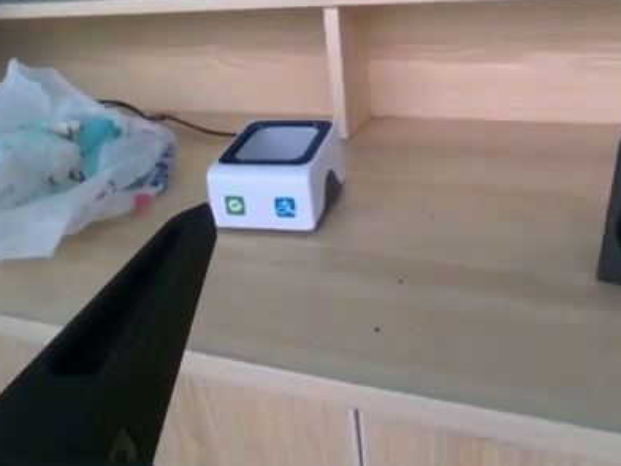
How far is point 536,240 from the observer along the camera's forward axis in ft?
1.314

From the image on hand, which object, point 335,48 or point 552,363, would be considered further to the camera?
point 335,48

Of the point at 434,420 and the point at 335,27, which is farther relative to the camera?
the point at 335,27

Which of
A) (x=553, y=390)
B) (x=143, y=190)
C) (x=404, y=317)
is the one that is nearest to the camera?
(x=553, y=390)

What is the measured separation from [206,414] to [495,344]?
197mm

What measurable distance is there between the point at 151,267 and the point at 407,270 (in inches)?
11.99

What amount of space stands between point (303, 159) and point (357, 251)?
0.095 meters

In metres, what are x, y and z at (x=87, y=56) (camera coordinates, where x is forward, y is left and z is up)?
(0.919, 0.365, 0.293)

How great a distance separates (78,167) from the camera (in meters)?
0.586

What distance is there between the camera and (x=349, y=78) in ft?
2.178

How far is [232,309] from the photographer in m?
0.370

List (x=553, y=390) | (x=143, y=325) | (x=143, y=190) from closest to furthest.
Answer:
(x=143, y=325) < (x=553, y=390) < (x=143, y=190)

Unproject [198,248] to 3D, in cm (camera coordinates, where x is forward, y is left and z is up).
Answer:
(11.1, 2.3, -0.3)

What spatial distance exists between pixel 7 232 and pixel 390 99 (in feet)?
1.636

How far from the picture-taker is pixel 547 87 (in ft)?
2.071

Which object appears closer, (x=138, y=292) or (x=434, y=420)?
(x=138, y=292)

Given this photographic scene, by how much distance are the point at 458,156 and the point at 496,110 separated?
0.474 ft

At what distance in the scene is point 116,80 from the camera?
0.920m

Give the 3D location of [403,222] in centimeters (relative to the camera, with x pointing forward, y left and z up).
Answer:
(45.6, -8.4, 0.8)

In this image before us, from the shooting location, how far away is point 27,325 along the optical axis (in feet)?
1.312

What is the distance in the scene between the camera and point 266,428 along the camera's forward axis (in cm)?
33.8

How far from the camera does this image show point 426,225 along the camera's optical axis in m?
0.445

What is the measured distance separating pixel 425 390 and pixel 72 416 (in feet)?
0.756
